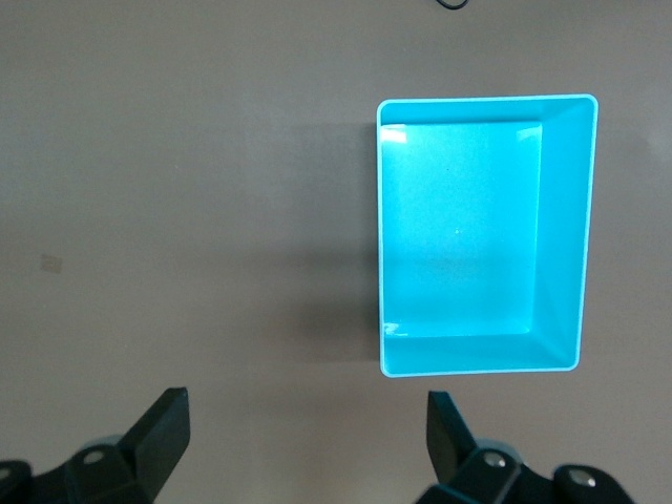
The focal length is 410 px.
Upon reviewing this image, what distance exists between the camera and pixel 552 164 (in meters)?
0.514

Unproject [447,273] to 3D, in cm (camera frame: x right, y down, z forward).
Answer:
(15.2, 2.8, 56.5)

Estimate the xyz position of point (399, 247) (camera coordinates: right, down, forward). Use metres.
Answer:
(0.084, -0.009, 0.559)

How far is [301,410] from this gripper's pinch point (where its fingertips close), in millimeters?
468

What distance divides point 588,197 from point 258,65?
42.7 cm

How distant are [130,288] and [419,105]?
0.453 meters

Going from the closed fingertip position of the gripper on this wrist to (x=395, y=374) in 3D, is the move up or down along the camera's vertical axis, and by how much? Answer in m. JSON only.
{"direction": "down", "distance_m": 0.078}

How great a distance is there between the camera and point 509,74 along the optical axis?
52.3 cm

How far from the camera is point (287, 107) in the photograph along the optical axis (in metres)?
0.530

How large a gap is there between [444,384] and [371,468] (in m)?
0.173

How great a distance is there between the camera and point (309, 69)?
0.522 metres

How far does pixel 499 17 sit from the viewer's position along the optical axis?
1.681 feet

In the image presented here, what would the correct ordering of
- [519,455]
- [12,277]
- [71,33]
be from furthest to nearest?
[519,455] → [12,277] → [71,33]

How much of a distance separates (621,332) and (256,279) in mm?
526

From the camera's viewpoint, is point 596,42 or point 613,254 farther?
point 613,254

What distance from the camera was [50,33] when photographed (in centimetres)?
51.5

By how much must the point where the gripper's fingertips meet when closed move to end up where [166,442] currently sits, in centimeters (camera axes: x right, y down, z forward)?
(-4.5, 0.1, -3.3)

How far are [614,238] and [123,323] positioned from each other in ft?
2.299

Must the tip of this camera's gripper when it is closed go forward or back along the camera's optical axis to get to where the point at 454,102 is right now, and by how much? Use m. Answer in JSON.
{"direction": "forward", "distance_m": 0.267}

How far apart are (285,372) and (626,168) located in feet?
1.799

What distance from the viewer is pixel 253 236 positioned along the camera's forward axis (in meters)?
0.557

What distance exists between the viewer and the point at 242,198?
1.801ft

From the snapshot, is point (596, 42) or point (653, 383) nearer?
point (596, 42)

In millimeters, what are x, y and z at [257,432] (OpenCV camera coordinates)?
(-121, 266, 604)

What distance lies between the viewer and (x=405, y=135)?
0.535 m

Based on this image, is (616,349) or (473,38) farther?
(616,349)

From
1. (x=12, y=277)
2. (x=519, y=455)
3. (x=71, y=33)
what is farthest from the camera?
(x=519, y=455)
